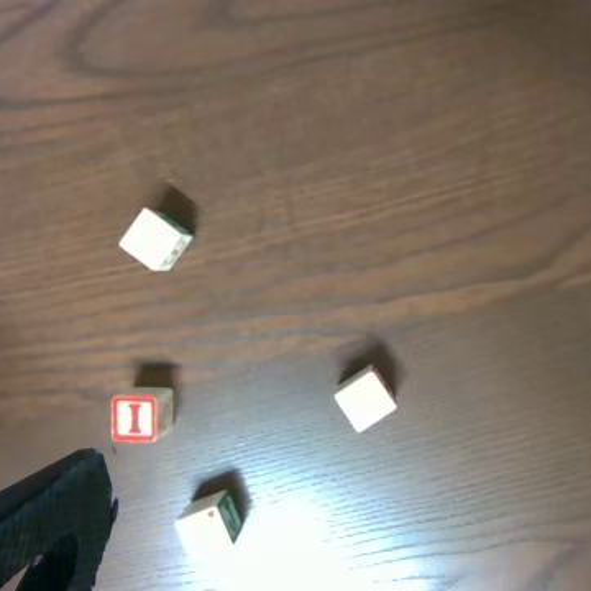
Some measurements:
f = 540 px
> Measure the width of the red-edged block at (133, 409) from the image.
3.0cm
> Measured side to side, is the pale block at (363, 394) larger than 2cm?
Yes
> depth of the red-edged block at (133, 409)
34.9cm
